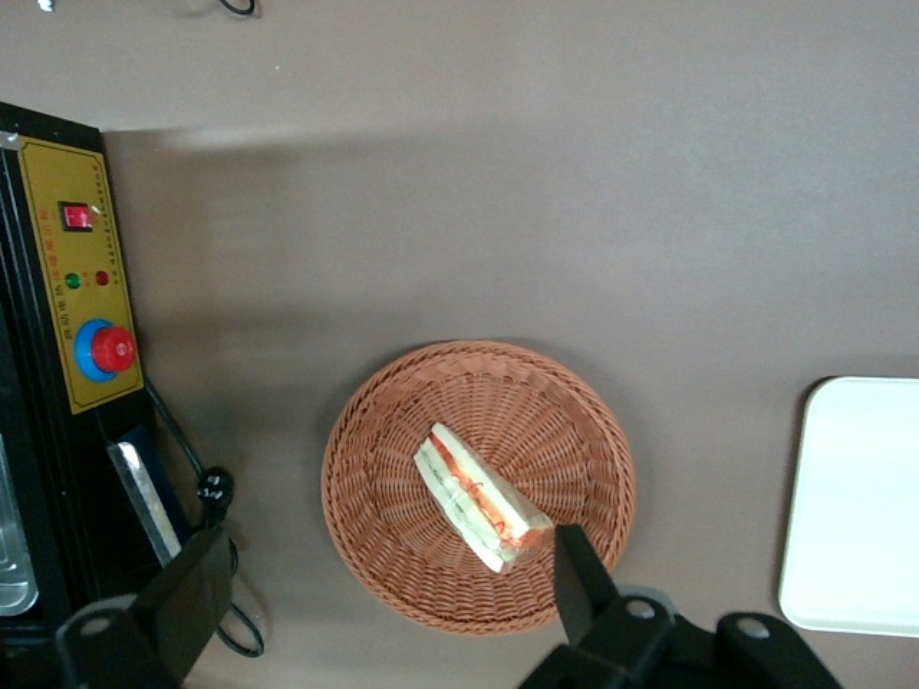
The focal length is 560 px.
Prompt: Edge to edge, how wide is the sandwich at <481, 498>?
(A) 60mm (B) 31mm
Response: (A)

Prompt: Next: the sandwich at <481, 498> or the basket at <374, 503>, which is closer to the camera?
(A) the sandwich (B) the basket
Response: (A)

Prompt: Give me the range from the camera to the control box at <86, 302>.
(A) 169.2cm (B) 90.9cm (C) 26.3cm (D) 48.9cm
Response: (D)

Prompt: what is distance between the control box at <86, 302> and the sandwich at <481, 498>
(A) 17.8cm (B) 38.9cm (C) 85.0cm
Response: (B)

